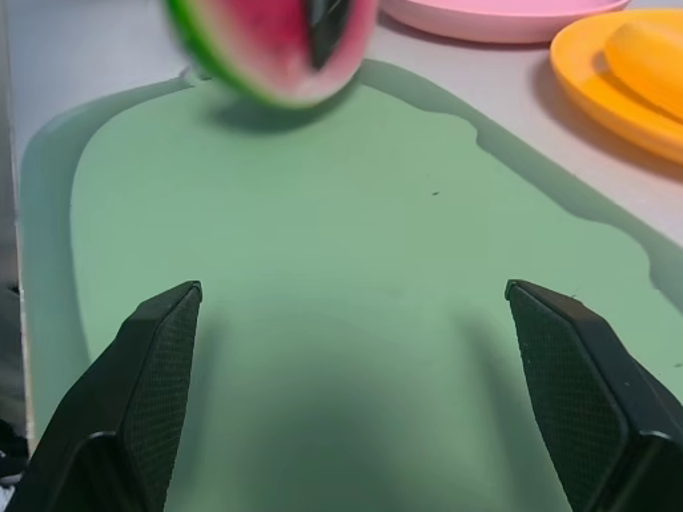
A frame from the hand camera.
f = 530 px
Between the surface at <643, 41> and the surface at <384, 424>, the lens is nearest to the surface at <384, 424>.
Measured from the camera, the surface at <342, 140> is 26 cm away.
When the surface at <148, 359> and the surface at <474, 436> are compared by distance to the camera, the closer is the surface at <148, 359>.
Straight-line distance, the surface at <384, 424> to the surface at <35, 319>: 12 cm.
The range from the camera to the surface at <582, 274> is 20 cm.
